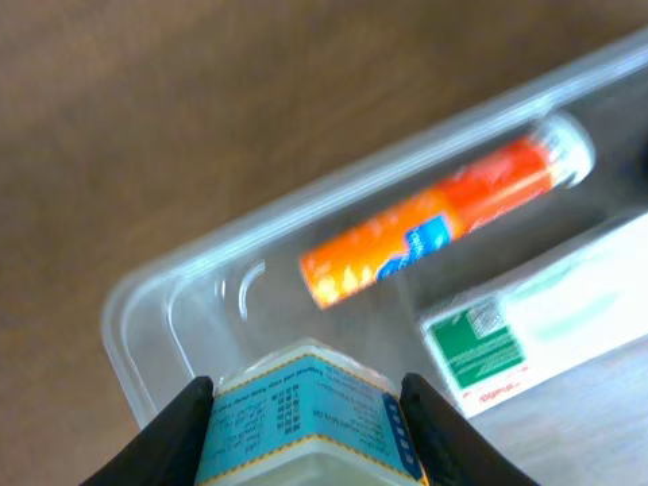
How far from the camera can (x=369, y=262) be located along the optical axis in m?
0.206

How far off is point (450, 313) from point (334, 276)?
57mm

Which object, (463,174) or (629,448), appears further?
(629,448)

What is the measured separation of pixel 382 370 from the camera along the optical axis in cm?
23.9

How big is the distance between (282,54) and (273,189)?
0.072m

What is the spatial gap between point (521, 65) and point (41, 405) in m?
0.327

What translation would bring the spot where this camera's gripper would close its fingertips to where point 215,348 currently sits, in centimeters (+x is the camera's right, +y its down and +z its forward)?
(-5.7, 2.5, 14.8)

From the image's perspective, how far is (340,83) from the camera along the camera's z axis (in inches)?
9.12

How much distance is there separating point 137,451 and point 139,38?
23.6 cm

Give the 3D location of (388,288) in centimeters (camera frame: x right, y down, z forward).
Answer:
(3.4, 2.4, 23.6)

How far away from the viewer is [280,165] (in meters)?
0.236

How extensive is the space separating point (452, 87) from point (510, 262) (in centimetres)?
9.7

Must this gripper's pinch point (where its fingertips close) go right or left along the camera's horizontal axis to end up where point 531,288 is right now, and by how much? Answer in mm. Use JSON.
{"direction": "right", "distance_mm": 99}

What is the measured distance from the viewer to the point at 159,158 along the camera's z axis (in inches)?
9.42

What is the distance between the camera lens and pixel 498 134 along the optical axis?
0.228m

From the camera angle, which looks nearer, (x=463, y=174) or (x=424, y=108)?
(x=463, y=174)

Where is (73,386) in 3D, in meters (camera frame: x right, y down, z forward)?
(-0.146, 0.084, 0.249)

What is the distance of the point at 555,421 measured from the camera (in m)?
0.236

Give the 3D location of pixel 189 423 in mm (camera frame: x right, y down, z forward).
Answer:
(-23, 31, 74)

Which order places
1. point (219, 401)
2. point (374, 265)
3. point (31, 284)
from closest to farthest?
1. point (219, 401)
2. point (374, 265)
3. point (31, 284)

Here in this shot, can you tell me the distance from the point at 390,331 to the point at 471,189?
86 millimetres

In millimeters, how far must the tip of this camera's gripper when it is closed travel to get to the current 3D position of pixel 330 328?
145

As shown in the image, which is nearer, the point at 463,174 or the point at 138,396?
the point at 463,174

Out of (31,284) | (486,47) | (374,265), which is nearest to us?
(374,265)

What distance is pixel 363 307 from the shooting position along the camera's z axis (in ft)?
0.779

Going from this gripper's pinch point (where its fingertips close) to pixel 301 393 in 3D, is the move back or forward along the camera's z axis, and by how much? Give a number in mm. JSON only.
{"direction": "back", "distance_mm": 18}

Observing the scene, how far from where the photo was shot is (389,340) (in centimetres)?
23.8
